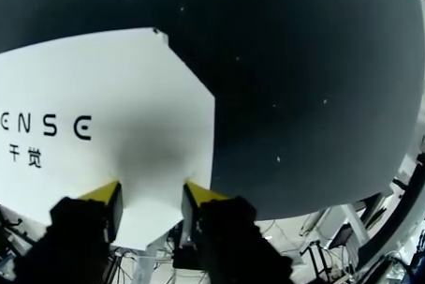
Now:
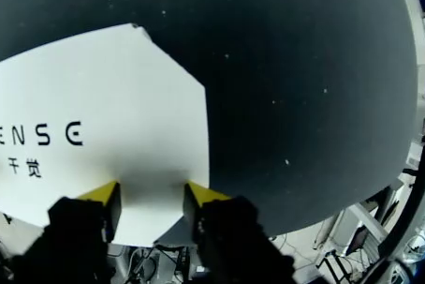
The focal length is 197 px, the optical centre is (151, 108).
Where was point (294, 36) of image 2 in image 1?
[307, 45]
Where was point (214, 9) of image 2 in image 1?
[233, 11]
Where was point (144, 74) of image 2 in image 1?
[160, 78]
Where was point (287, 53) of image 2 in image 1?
[297, 62]
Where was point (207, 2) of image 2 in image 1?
[226, 2]
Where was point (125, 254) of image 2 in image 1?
hidden
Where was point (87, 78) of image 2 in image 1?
[106, 75]
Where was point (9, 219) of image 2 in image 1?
hidden
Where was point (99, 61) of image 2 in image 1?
[118, 61]
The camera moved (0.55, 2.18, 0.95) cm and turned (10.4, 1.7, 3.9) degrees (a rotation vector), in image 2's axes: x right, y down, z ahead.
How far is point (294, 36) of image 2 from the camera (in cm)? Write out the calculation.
Same point in image 1: (307, 45)
Lens distortion: too large to triangulate
Depth ≈ 12.3 cm
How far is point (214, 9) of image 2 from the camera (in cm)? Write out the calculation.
Same point in image 1: (233, 11)
Lens distortion: too large to triangulate
Depth ≈ 13.2 cm
